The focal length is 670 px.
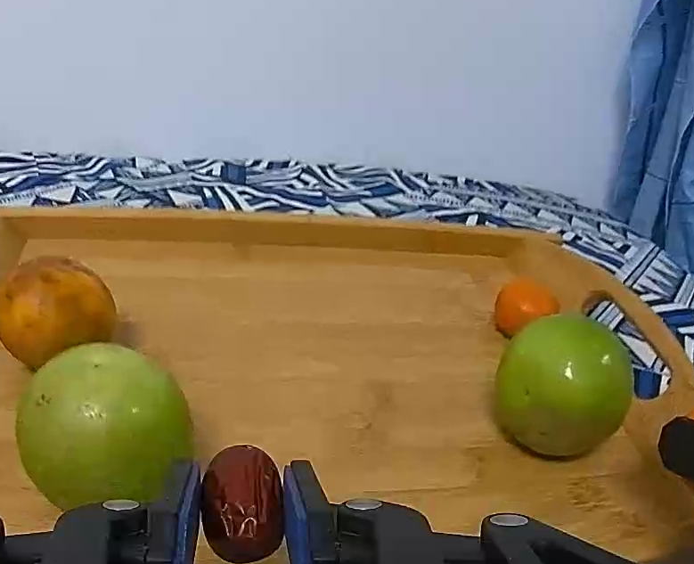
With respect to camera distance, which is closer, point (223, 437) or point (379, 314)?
point (223, 437)

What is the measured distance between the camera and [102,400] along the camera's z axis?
0.18m

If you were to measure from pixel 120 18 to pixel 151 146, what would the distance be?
130 mm

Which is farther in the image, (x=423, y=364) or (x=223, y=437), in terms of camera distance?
(x=423, y=364)

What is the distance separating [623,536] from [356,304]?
0.592 feet

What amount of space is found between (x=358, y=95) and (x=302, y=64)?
64 mm

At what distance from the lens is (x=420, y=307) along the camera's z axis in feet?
1.18

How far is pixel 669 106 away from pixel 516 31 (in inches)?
7.59

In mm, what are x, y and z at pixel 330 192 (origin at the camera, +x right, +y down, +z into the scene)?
(-13, -72, 531)

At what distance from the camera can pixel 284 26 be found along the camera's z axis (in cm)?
58.5

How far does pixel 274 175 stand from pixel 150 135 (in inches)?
5.54

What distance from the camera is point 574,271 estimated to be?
1.248ft

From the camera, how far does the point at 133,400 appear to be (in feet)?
0.62

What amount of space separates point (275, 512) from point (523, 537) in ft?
0.19

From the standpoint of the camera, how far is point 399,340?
0.33 meters

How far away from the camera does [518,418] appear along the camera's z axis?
258 mm

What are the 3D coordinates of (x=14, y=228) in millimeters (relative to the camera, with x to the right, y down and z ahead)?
(-191, -33, 350)

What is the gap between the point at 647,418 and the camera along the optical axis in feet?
0.95

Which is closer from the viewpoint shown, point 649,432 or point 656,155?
point 649,432

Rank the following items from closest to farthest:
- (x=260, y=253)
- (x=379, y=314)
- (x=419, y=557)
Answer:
1. (x=419, y=557)
2. (x=379, y=314)
3. (x=260, y=253)

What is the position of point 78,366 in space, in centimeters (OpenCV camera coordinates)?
(-8.2, 2.6, 19.1)

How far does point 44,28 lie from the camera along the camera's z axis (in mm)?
529

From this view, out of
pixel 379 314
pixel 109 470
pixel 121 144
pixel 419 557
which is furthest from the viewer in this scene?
pixel 121 144
